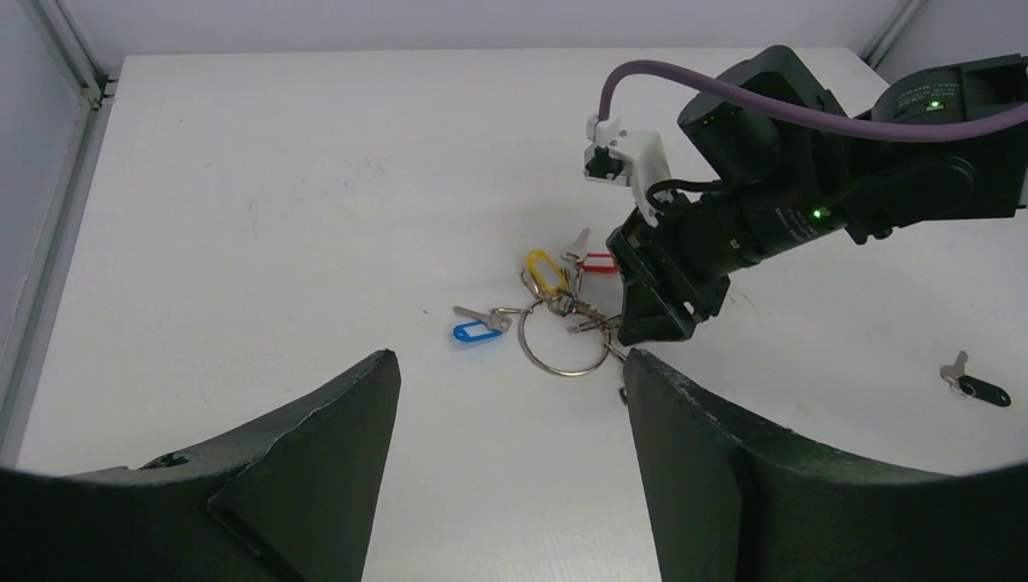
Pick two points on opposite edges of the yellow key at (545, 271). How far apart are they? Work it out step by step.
Actual size ≈ 5.0 cm
Endpoints: (529, 252), (560, 290)
Apparent size = √((560 − 529)² + (290 − 252)²) = 49 px
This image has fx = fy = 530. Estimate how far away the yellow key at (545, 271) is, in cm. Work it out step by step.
Depth = focal length × actual size ÷ apparent size = 530 × 5.0 ÷ 49 = 54.1 cm
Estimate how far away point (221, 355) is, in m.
0.424
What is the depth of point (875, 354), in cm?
51.1
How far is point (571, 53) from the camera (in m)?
0.768
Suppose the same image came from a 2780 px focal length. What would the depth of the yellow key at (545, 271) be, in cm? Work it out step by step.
Depth = focal length × actual size ÷ apparent size = 2780 × 5.0 ÷ 49 = 283.7 cm
